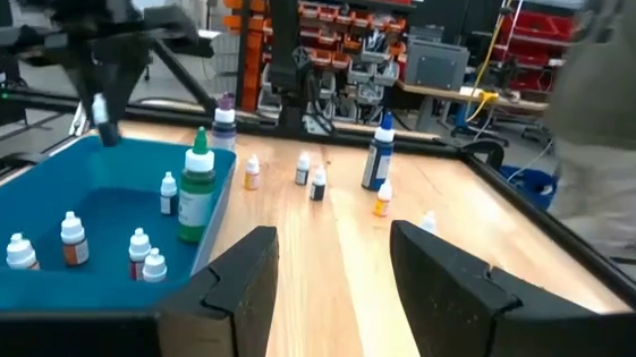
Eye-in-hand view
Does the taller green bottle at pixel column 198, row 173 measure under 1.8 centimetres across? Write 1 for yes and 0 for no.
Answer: 0
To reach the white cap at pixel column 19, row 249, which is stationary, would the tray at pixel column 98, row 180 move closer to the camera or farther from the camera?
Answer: closer
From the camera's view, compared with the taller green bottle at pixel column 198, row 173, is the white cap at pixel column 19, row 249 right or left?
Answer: left
